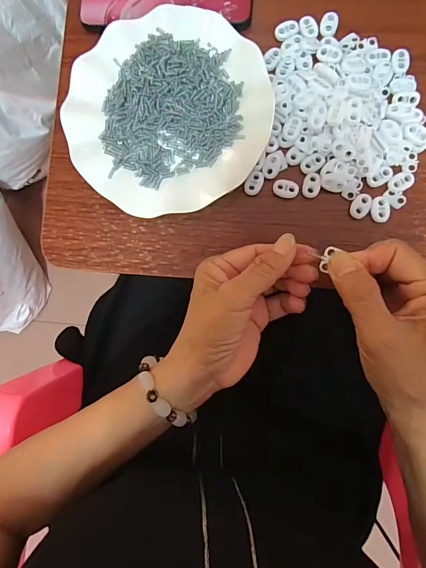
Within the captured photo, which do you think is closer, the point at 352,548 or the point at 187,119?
the point at 187,119

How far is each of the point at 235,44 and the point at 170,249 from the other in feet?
0.64

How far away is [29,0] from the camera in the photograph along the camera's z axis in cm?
53.3

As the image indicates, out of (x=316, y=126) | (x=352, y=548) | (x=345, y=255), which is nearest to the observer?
(x=345, y=255)

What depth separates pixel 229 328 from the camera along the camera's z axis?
0.24 m

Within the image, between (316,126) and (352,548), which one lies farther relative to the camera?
(352,548)

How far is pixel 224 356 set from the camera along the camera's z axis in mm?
247

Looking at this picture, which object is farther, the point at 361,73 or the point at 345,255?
the point at 361,73

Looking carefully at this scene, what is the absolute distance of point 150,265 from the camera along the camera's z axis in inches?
13.42

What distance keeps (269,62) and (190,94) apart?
0.08 metres

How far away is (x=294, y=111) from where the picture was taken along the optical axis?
1.060ft

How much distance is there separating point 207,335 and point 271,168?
174 mm

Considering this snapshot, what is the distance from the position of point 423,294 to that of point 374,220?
113mm

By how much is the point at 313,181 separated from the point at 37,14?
1.760 ft

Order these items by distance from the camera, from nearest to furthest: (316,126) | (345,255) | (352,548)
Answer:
(345,255)
(316,126)
(352,548)

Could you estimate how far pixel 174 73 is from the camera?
0.33 m

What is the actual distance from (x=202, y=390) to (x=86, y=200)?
214mm

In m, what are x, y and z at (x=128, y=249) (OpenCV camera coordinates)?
(-0.080, -0.033, 0.342)

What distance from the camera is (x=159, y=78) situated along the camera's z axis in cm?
32.8

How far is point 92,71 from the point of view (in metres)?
0.33

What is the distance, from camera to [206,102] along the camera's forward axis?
0.33 meters

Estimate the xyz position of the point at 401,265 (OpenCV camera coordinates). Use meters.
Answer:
(0.121, -0.012, 0.238)

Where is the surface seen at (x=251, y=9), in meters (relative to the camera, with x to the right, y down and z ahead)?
(0.036, -0.260, 0.335)
